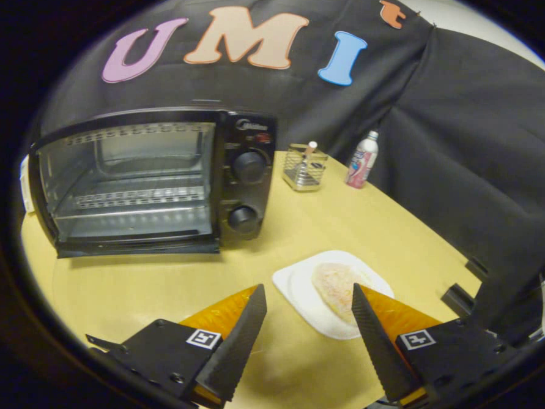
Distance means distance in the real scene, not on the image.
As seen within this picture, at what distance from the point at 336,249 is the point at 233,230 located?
17.9cm

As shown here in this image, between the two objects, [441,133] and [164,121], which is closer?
[164,121]

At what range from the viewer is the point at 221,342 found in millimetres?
68

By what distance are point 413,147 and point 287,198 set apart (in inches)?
26.77

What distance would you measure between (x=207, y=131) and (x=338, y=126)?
2.356 ft

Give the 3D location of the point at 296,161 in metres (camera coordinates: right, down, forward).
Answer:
(0.057, -0.122, 0.481)

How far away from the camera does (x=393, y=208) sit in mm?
490

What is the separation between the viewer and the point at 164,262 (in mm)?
246

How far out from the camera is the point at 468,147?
1.490 feet

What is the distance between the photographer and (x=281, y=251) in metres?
0.306

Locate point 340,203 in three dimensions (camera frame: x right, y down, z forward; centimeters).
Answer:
(16.6, -0.3, 47.2)

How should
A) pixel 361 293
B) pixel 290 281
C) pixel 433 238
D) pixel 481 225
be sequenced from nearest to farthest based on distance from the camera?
pixel 361 293 < pixel 290 281 < pixel 433 238 < pixel 481 225

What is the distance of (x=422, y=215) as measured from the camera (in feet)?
2.301

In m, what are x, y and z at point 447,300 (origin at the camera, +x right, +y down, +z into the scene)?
(0.276, 0.185, 0.196)

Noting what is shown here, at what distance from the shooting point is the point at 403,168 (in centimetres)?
75.8

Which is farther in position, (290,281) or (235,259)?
(235,259)

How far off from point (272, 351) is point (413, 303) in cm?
22.5

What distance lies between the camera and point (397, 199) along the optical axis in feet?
2.651

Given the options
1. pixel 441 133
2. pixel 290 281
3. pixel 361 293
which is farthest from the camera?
pixel 441 133

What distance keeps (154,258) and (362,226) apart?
39.8cm

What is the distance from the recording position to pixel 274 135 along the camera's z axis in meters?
0.200

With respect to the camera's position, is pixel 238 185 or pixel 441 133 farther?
pixel 441 133

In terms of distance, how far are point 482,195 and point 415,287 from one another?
2.013ft
